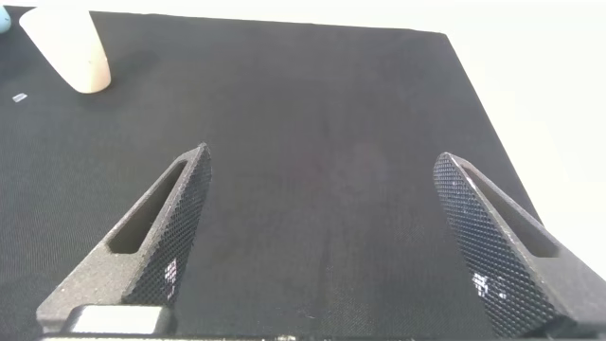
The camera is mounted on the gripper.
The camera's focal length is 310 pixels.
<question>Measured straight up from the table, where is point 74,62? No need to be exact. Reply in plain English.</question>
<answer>Point 74,62 is 6 cm above the table.</answer>
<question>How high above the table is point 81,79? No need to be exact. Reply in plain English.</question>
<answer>Point 81,79 is 3 cm above the table.</answer>
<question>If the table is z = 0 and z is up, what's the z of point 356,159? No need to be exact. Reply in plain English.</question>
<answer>Point 356,159 is 0 cm above the table.</answer>
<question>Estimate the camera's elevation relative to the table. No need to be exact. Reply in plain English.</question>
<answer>The lens's height over the table is 30 cm.</answer>
